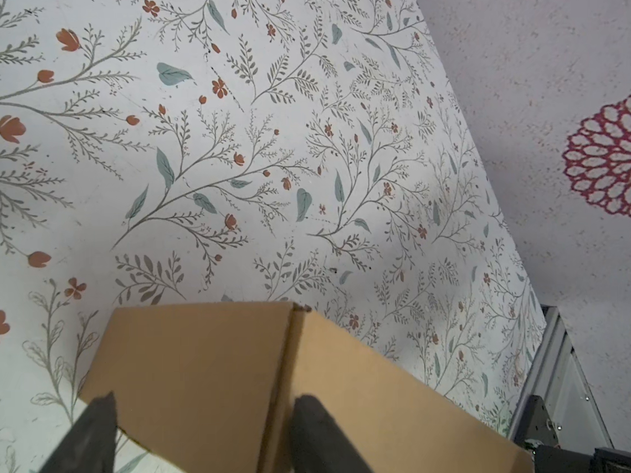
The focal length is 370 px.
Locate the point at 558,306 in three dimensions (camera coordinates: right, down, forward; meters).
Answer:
(0.385, 0.103, 0.780)

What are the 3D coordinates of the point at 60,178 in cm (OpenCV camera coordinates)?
(-14.9, -3.1, 18.7)

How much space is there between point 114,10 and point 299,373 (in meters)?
0.26

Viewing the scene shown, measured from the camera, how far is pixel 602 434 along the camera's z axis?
74.8 cm

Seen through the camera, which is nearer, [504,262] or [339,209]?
[339,209]

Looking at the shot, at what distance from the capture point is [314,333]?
10.4 centimetres

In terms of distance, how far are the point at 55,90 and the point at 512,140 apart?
71.3 cm

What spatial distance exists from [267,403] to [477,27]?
751 millimetres

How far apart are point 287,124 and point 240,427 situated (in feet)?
0.93

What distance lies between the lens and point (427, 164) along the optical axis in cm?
51.7

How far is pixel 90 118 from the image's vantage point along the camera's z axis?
20.5 cm

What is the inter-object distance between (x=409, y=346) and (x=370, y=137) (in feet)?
0.67

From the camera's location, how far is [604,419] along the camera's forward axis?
32.18 inches

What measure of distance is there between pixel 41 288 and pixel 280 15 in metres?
0.32

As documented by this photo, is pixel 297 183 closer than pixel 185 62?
No

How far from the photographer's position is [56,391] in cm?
17.3

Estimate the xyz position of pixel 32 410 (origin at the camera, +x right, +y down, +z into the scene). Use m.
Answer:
(-0.141, 0.084, 0.164)

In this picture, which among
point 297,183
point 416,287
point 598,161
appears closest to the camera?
point 297,183

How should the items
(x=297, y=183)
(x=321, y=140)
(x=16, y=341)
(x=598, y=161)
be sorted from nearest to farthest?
1. (x=16, y=341)
2. (x=297, y=183)
3. (x=321, y=140)
4. (x=598, y=161)

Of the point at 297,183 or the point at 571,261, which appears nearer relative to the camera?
the point at 297,183

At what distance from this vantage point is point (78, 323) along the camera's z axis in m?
0.18

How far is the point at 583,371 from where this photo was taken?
0.81m

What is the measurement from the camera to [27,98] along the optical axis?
6.99 inches
